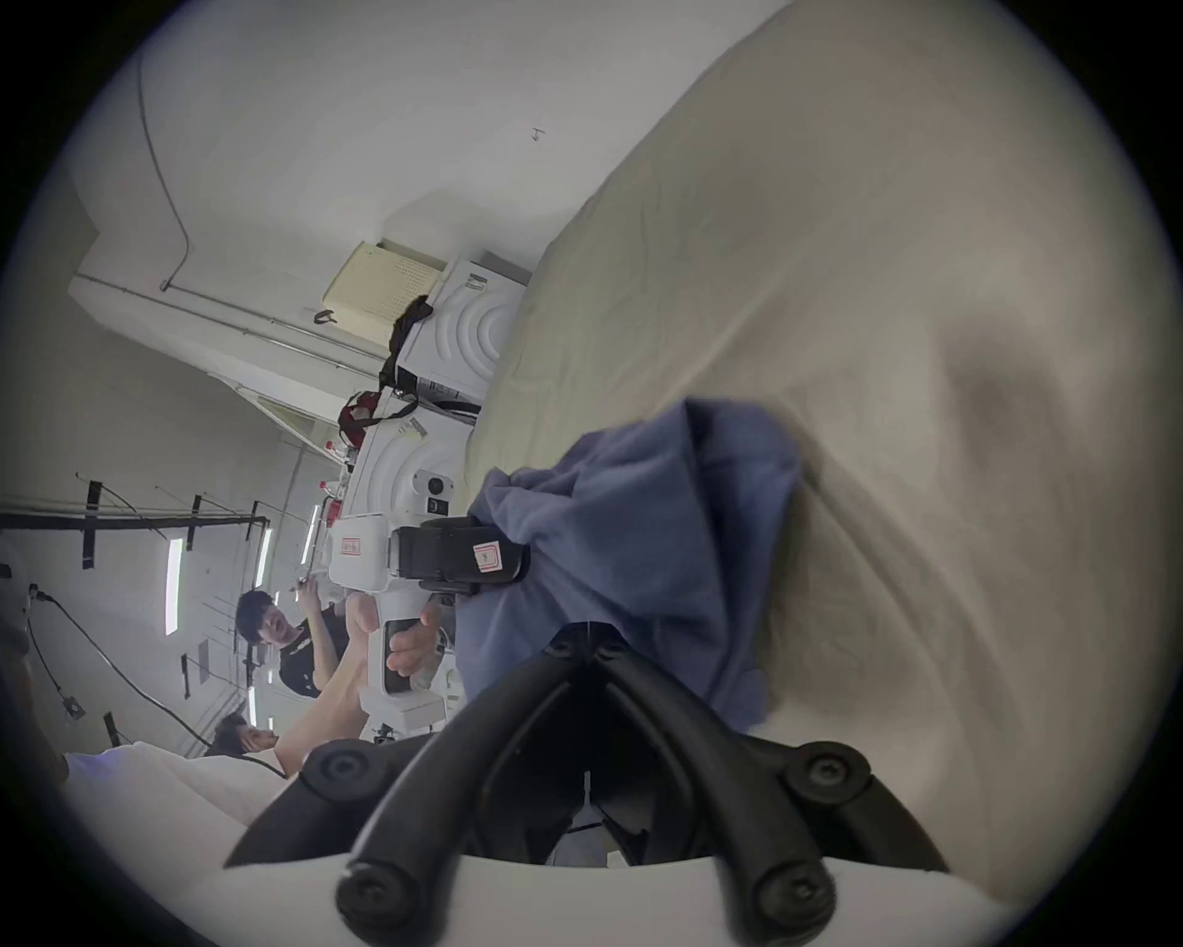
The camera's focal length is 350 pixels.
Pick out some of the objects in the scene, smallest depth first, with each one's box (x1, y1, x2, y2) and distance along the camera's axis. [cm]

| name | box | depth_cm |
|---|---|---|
| red bag | [338, 391, 418, 449] | 95.1 |
| white washing machine | [325, 391, 472, 736] | 101.1 |
| black bag | [379, 295, 480, 416] | 109.4 |
| white washing machine | [397, 260, 526, 404] | 113.0 |

